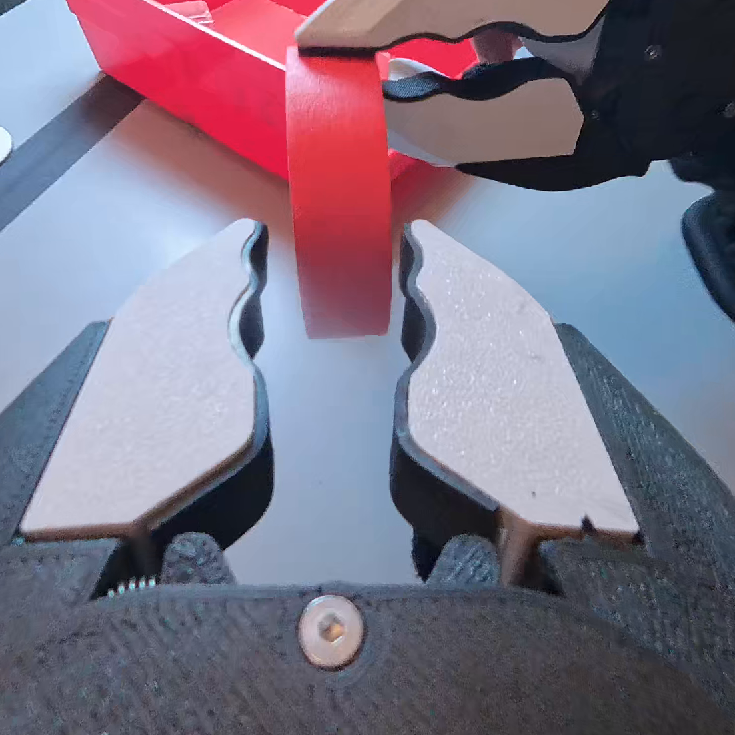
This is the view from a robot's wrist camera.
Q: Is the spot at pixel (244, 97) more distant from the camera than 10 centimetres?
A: yes
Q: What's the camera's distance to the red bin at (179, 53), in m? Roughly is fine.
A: approximately 0.31 metres
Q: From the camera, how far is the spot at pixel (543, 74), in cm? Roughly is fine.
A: approximately 15 centimetres
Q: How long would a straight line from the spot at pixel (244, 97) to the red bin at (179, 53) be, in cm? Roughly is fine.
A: approximately 6 centimetres
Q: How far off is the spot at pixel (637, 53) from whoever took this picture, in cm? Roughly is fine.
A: approximately 15 centimetres
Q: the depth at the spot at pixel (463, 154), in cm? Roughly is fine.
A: approximately 16 centimetres
